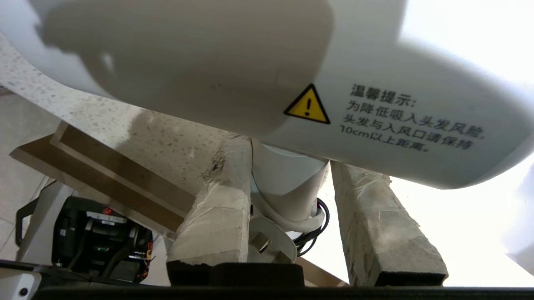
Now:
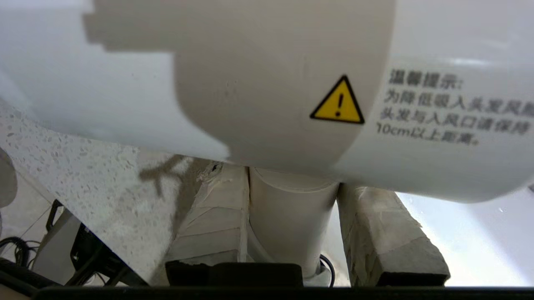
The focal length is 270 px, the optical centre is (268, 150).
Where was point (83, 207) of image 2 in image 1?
[42, 93]
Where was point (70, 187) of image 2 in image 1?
[22, 73]
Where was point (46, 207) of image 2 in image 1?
[9, 229]
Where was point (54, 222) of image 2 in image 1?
[23, 236]
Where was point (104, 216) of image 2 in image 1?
[68, 98]
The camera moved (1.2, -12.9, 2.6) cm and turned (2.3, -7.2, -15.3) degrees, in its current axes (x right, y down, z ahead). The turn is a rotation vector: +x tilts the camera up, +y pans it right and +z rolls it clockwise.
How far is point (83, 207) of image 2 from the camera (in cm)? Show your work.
In image 1: (42, 93)
Lens distortion: small
With the camera's turn undone = (42, 93) rotated by (-2.3, 7.2, 15.3) degrees = (115, 61)
Parallax in y = 61 - 207 = -146 px
Pixels from centre = 61 - 150 = -89 px
Depth = (focal length * move down - pixels from centre * move ahead) / parallax = (270 * (-12.9) - (-89) * 2.6) / (-146) = (-3483 - (-231.4)) / (-146) = -3251.6 / (-146) = 22.3 cm
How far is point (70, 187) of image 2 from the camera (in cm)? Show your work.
In image 1: (22, 73)
Lens distortion: small
With the camera's turn undone = (22, 73) rotated by (-2.3, 7.2, 15.3) degrees = (104, 40)
Parallax in y = 40 - 187 = -147 px
Pixels from centre = 40 - 150 = -110 px
Depth = (focal length * move down - pixels from centre * move ahead) / parallax = (270 * (-12.9) - (-110) * 2.6) / (-147) = (-3483 - (-286)) / (-147) = -3197 / (-147) = 21.7 cm
